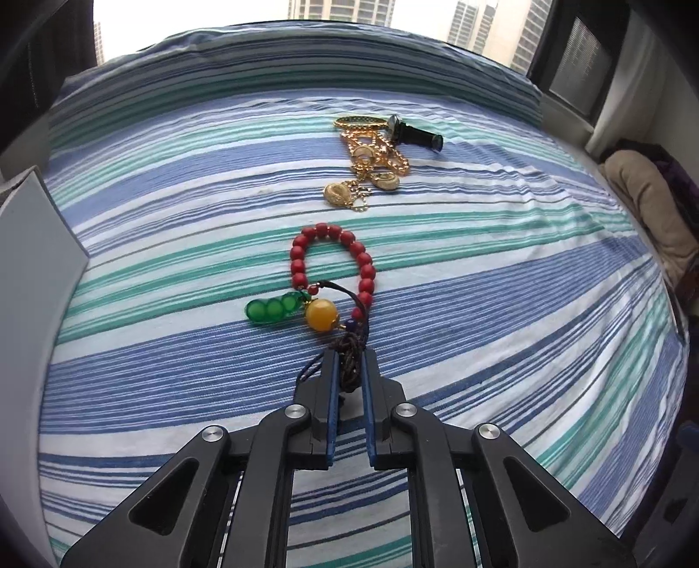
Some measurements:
Does the point at (300, 166) sit beyond the 37 cm mark from the camera? Reply YES or NO.
=> NO.
What's the depth to the point at (361, 148) in cm? Round it.
=> It's about 24 cm away.
From the viewpoint of this shot, is the point at (167, 327) under 27 cm away? Reply YES or NO.
=> YES.
How far does the camera sit from the point at (528, 302) in cm? Round it.
=> 18 cm or so.
What distance separates the point at (171, 97) from the camera in cm? Round it.
=> Around 29 cm.
